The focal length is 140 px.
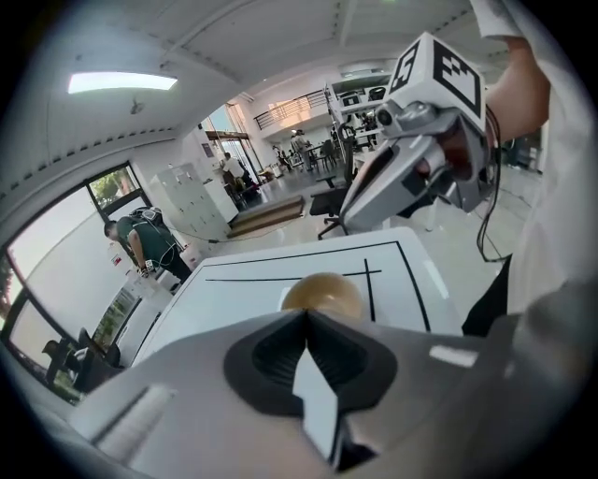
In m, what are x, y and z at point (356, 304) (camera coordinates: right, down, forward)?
(0.074, 0.091, 0.181)

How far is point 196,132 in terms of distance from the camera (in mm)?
2726

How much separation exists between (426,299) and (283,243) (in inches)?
75.59

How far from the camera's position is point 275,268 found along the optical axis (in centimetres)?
37.0

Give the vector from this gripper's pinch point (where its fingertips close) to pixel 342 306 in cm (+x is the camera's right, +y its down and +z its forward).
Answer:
(5.3, 5.2, 9.5)

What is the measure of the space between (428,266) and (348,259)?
0.161 meters

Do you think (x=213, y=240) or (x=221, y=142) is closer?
(x=213, y=240)

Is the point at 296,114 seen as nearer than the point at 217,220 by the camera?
No

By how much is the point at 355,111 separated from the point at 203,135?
3961 mm

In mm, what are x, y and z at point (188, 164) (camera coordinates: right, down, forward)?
(-2273, -1489, 2130)

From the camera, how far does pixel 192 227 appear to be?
2.134 meters

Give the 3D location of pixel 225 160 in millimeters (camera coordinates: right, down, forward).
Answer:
(-2305, -2347, 3553)

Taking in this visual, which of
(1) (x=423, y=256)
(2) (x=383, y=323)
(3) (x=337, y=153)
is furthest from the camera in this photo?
(3) (x=337, y=153)

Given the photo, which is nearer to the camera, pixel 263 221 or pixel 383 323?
pixel 383 323

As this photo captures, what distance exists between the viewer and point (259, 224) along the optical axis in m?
2.702

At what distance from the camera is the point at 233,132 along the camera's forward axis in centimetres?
428.3

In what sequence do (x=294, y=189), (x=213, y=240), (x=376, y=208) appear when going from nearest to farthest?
(x=376, y=208) < (x=213, y=240) < (x=294, y=189)

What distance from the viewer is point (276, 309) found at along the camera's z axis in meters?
0.266

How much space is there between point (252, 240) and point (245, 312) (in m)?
2.302

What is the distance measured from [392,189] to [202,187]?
334.9cm

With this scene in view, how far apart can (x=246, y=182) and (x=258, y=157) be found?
7.334 feet

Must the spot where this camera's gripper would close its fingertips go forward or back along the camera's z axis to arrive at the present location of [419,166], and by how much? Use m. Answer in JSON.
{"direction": "back", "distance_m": 0.032}

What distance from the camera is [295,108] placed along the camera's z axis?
413.0 centimetres

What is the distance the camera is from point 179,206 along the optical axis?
194.8cm

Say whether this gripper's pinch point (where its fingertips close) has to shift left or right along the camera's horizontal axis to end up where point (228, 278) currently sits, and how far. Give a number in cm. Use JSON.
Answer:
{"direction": "left", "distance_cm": 24.2}

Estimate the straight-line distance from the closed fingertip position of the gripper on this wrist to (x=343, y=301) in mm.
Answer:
118

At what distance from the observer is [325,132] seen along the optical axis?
4448 mm
